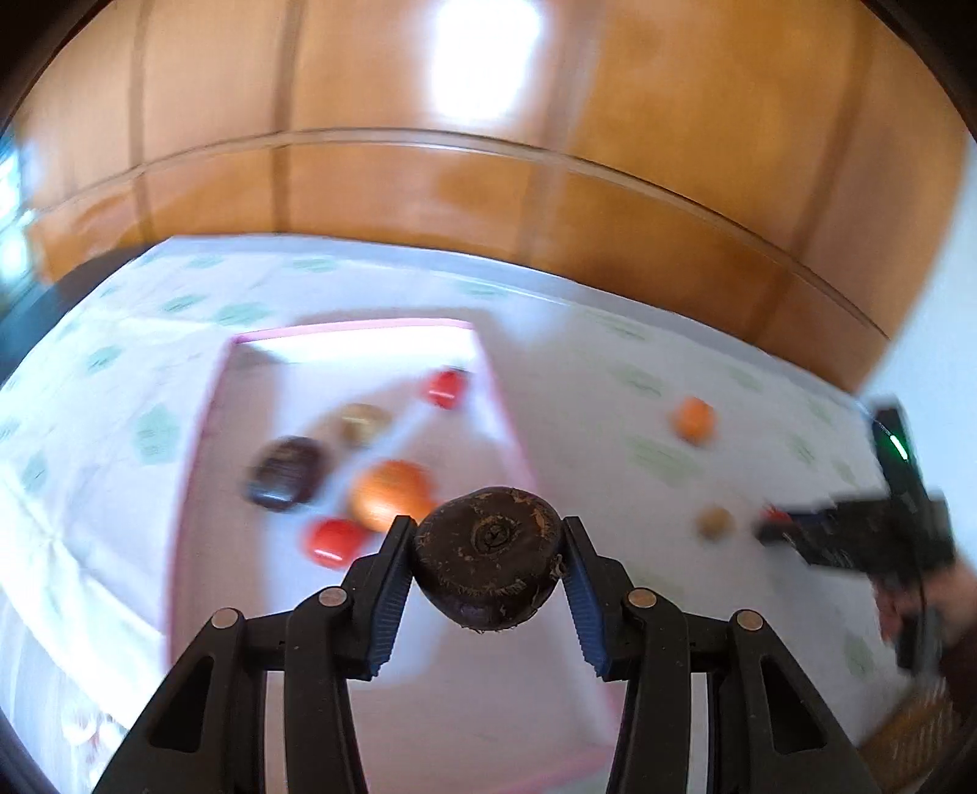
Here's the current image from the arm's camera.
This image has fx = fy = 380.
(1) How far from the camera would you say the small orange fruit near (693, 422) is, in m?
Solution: approximately 0.288m
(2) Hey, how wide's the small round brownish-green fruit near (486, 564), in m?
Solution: approximately 0.042m
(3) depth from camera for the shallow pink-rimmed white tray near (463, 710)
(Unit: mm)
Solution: approximately 137mm
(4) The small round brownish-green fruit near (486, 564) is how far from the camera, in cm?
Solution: approximately 9.6cm
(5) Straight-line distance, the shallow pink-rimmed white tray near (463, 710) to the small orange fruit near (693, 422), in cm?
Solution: approximately 27.7cm
